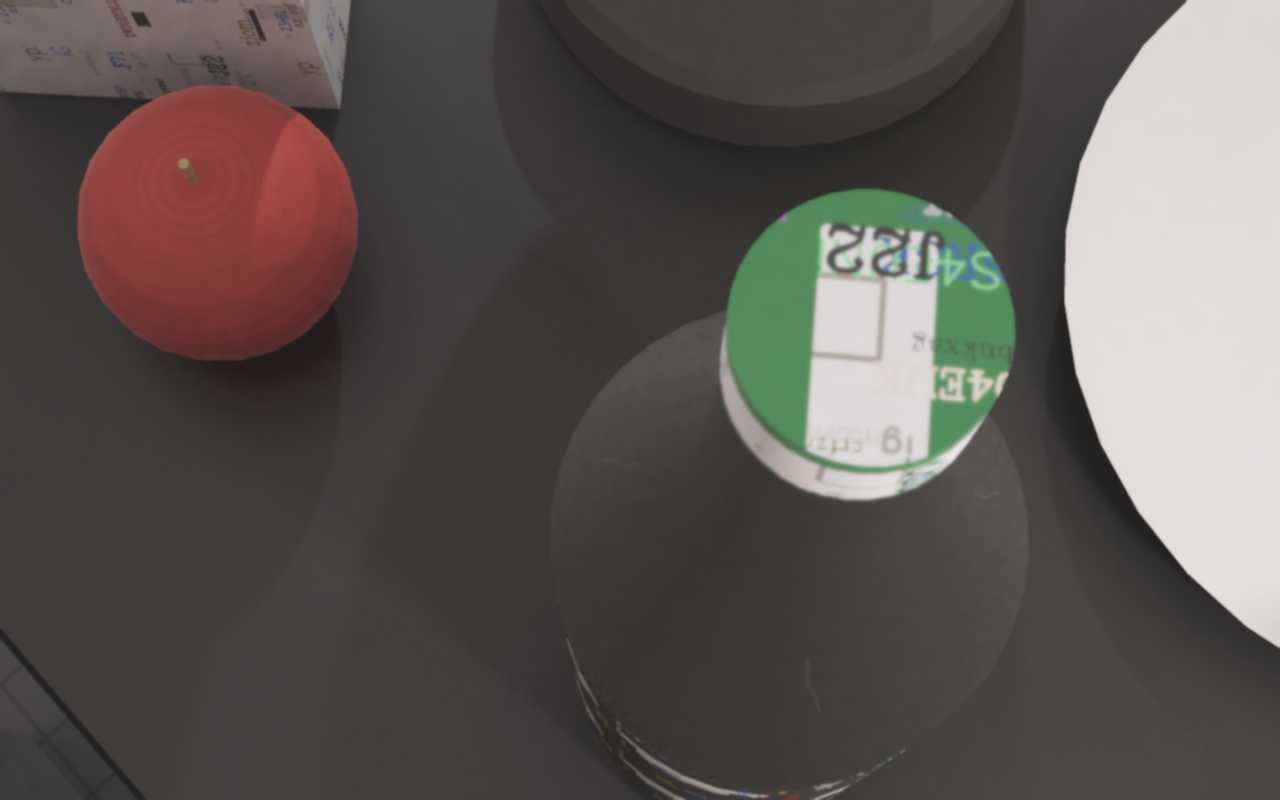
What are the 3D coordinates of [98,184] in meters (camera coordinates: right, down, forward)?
(-0.127, -0.051, 0.478)

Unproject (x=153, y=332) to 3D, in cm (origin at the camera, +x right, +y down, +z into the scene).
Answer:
(-11.6, -1.6, 48.4)

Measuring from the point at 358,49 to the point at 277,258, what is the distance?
3.68 inches

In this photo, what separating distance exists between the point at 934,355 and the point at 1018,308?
32.4 cm

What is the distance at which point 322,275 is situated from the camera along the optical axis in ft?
1.594

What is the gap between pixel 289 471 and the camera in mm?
516

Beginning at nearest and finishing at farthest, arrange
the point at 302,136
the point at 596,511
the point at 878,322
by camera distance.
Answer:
the point at 878,322 → the point at 596,511 → the point at 302,136

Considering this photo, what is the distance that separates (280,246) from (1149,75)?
224mm

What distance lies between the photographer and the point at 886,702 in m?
0.301

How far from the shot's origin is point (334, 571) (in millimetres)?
509

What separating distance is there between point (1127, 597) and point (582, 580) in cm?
23.7

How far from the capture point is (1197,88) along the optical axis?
0.526 metres

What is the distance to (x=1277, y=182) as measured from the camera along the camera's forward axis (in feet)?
1.744

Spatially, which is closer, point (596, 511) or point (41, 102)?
point (596, 511)

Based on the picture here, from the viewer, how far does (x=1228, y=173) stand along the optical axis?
0.528 metres

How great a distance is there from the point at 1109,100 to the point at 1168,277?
0.047 m

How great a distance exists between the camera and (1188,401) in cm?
51.0

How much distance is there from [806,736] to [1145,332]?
0.789ft

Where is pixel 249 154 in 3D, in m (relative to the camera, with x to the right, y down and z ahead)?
(-0.091, -0.057, 0.473)

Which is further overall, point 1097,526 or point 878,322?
point 1097,526

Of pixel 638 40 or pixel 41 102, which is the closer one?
pixel 638 40

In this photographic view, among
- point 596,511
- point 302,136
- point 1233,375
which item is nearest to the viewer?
point 596,511

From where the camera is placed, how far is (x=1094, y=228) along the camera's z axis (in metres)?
0.512
